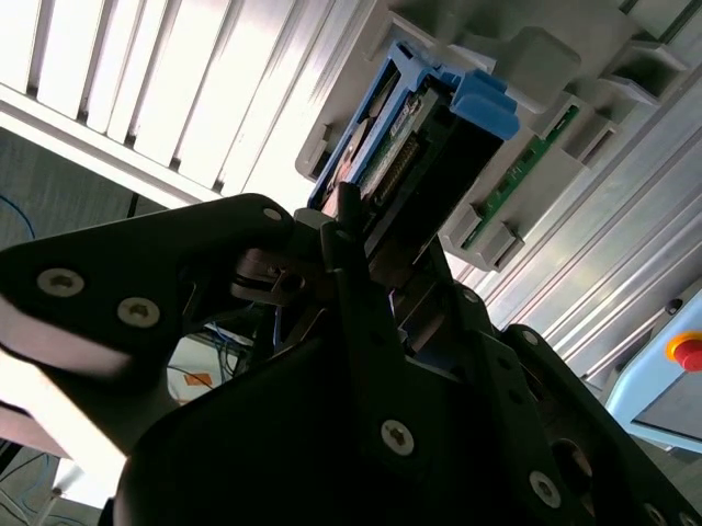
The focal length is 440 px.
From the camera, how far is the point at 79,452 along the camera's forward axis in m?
0.068

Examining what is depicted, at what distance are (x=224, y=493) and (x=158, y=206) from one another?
4.516 ft

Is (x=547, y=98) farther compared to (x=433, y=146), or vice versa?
(x=547, y=98)

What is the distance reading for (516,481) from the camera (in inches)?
2.67

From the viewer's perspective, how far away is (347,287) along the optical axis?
0.310 ft

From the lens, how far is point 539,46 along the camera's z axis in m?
0.186

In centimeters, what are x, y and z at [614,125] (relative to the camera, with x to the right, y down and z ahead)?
(19.3, -9.8, 31.3)

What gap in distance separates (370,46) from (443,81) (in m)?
0.204

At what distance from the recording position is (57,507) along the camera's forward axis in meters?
1.960

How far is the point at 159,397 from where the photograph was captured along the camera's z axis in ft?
0.233

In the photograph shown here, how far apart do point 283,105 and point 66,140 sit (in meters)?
0.190

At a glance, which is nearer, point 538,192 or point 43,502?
point 538,192

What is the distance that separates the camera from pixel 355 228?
0.121 metres

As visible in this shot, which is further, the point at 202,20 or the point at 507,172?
the point at 507,172

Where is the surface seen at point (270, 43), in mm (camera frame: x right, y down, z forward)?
(-59, -161, 320)

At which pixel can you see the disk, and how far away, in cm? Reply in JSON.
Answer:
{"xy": [412, 138], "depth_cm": 12.7}

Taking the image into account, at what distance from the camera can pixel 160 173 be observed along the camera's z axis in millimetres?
376

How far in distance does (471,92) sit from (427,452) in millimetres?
84
